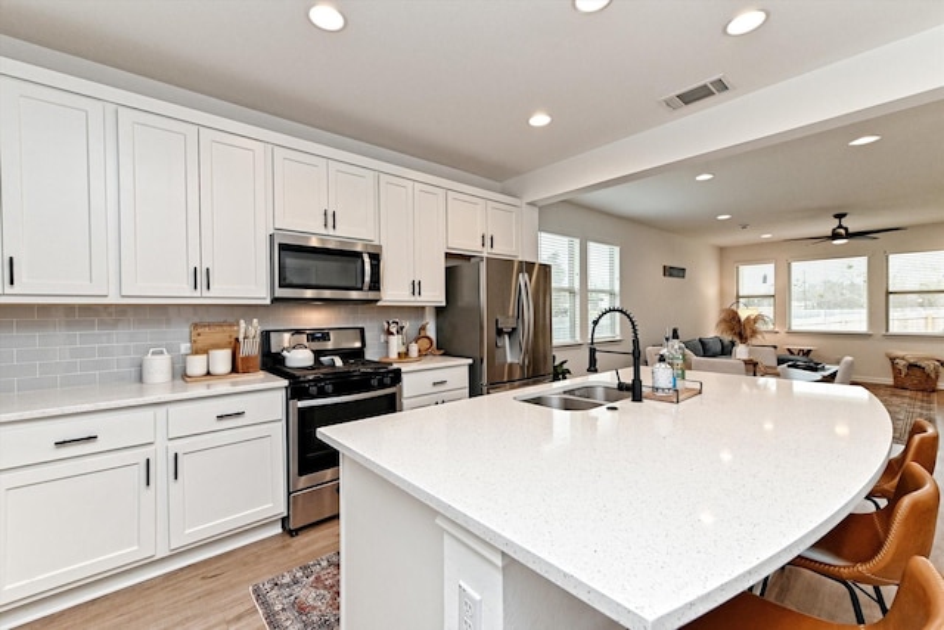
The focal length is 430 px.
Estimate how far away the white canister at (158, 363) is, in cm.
239.8
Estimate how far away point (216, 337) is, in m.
2.699
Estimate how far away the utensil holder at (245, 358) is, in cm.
269.6
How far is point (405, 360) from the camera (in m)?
3.406
